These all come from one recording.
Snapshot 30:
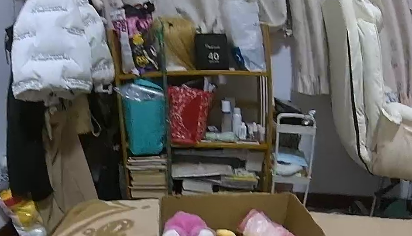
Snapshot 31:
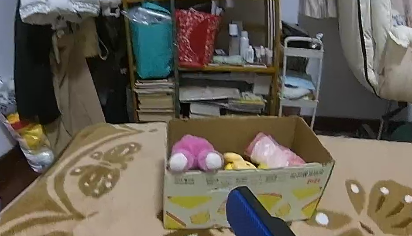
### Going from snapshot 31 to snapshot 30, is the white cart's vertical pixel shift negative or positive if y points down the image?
Positive.

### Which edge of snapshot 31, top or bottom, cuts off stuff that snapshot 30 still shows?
Top.

